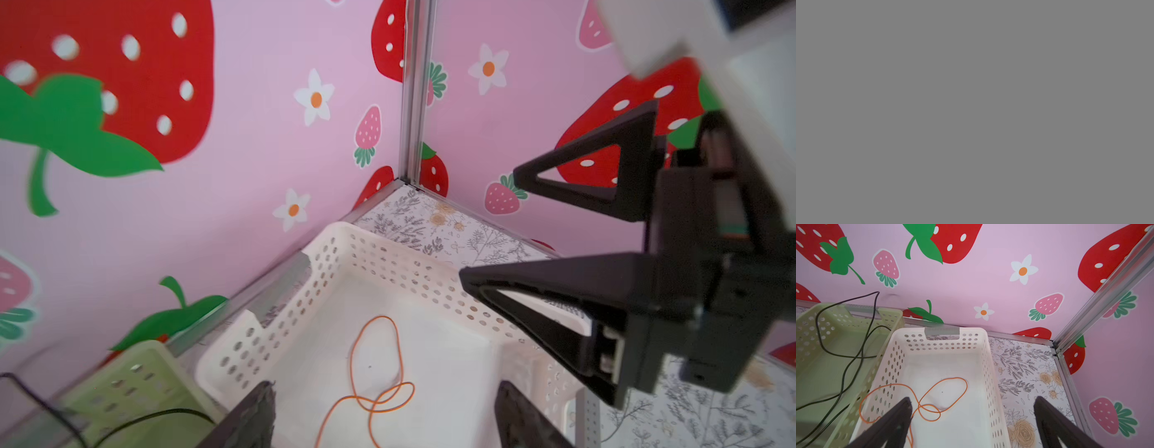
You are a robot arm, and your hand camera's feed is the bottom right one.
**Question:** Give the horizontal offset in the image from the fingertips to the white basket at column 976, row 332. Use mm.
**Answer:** right by 11

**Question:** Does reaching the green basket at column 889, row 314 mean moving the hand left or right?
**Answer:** left

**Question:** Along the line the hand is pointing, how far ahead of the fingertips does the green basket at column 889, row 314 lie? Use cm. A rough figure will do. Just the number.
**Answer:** 24

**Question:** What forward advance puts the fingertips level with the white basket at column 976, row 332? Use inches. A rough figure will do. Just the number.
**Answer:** 8

